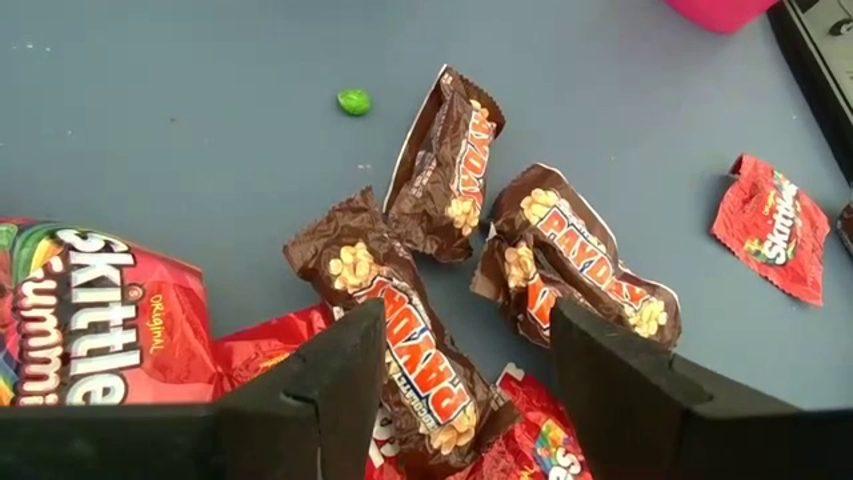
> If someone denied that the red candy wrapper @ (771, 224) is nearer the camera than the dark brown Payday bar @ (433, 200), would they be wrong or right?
right
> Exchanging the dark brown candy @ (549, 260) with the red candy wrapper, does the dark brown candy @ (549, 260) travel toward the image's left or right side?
right
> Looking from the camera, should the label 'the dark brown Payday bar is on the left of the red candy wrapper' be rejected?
no
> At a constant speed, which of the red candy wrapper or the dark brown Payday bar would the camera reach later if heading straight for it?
the red candy wrapper
